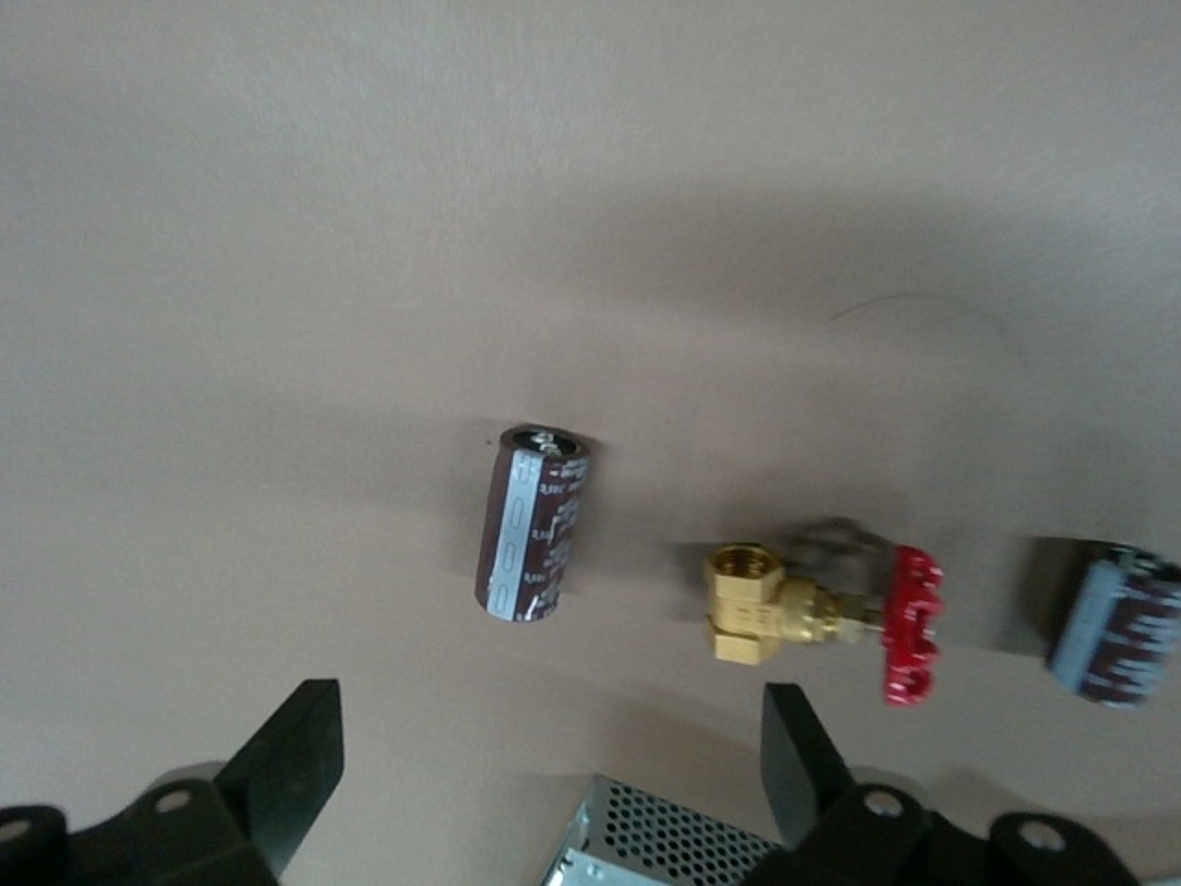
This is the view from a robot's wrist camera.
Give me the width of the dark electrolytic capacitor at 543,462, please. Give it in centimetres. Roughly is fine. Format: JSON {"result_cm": 3}
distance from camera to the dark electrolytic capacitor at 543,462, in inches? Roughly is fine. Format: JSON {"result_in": 9}
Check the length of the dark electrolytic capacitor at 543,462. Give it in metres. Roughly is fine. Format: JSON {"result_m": 0.07}
